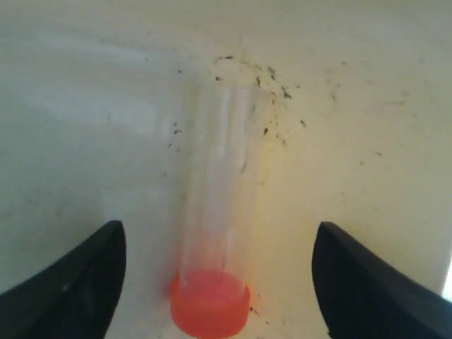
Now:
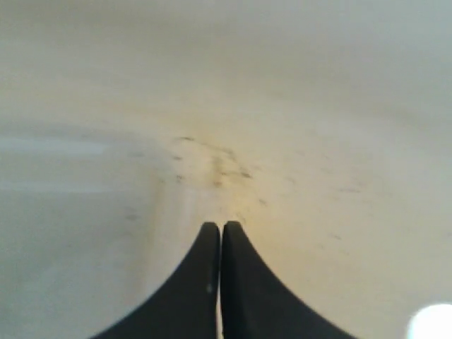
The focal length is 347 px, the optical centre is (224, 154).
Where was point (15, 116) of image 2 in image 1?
[70, 18]
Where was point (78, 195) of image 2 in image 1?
[125, 102]
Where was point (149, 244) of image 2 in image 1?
[189, 158]
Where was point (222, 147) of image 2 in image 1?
[264, 66]
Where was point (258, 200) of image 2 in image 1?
[296, 119]
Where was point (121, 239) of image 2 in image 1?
[163, 150]
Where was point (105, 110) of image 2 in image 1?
[151, 19]
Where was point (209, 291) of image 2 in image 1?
on the gripper
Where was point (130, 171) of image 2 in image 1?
[173, 85]
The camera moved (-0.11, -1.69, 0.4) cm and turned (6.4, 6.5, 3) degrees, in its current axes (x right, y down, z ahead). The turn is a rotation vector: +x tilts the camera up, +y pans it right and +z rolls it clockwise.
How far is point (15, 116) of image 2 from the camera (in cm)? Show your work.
Same point in image 1: (70, 18)
Lens distortion: small
With the camera's turn undone = (70, 18) rotated by (-6.4, -6.5, -3) degrees = (21, 64)
Parallax in y = 64 - 116 = -52 px
Pixels from centre = 64 - 154 = -90 px
Depth = (focal length * move down - pixels from centre * move ahead) / parallax = (347 * (-1.69) - (-90) * 0.4) / (-52) = (-586.43 - (-36)) / (-52) = -550.43 / (-52) = 10.6 cm
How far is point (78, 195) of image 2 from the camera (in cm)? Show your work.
Same point in image 1: (125, 102)
Lens distortion: small
With the camera's turn undone = (125, 102) rotated by (-6.4, -6.5, -3) degrees = (80, 146)
Parallax in y = 146 - 195 = -49 px
Pixels from centre = 146 - 154 = -8 px
Depth = (focal length * move down - pixels from centre * move ahead) / parallax = (347 * (-1.69) - (-8) * 0.4) / (-49) = (-586.43 - (-3.2)) / (-49) = -583.23 / (-49) = 11.9 cm
